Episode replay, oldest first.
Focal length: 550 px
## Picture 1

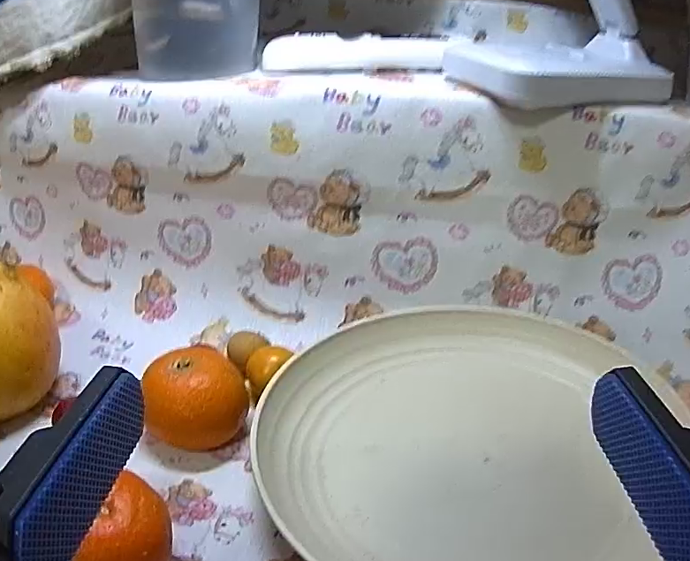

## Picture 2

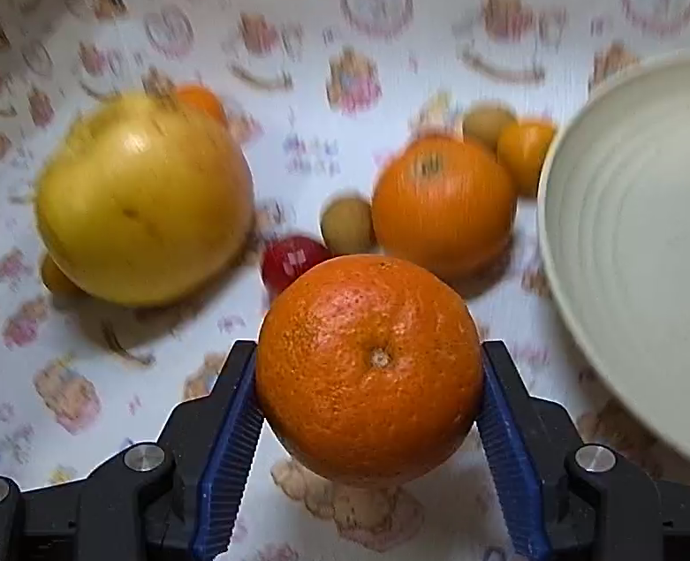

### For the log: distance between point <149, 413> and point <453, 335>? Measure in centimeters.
13.5cm

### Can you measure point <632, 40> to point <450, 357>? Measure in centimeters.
18.6cm

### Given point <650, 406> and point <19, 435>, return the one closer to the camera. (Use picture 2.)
point <650, 406>

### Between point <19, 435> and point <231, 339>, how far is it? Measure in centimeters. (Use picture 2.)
11.0cm

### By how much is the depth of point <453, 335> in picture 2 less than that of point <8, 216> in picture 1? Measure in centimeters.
23.5cm

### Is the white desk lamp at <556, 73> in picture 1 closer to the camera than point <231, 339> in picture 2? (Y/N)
N

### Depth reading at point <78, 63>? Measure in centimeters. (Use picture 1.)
31.9cm

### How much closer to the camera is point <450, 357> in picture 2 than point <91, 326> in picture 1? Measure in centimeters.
21.7cm

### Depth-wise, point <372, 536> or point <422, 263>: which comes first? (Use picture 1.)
point <372, 536>

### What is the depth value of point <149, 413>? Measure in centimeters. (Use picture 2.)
19.2cm

